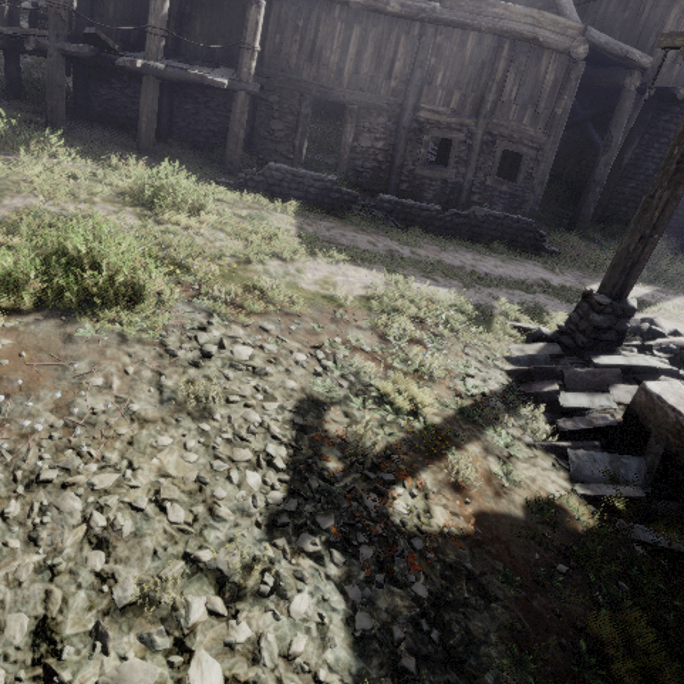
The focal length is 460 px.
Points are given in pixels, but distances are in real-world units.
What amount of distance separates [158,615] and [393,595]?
1662 mm

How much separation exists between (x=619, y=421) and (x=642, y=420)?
1.03 feet

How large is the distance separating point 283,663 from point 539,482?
327cm

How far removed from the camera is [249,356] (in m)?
5.40

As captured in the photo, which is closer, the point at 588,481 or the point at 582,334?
the point at 588,481

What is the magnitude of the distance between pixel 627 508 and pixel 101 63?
1341 centimetres

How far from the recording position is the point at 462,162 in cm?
1489

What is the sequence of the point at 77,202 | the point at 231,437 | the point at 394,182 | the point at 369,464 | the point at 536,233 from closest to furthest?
the point at 231,437, the point at 369,464, the point at 77,202, the point at 536,233, the point at 394,182

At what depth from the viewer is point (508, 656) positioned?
349 centimetres

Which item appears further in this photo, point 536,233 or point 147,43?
point 536,233

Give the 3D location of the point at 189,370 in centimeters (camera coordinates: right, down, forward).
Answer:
(-167, 30, 486)

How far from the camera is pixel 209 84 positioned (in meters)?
10.8

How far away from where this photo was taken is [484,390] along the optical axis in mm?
6187

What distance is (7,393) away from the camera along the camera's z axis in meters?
3.84

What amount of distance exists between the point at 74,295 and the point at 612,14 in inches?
791

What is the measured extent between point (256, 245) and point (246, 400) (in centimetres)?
412

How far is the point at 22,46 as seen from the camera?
10.8m

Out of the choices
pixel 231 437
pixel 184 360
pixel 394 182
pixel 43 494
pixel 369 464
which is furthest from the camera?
pixel 394 182

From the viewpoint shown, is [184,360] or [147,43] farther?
[147,43]

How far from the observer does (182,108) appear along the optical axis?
42.6 ft

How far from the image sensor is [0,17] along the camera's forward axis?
31.5 ft

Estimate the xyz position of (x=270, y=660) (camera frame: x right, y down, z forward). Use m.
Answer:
(-0.45, 1.94, 2.92)

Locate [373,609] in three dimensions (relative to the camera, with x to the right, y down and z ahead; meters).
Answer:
(0.20, 1.88, 3.42)
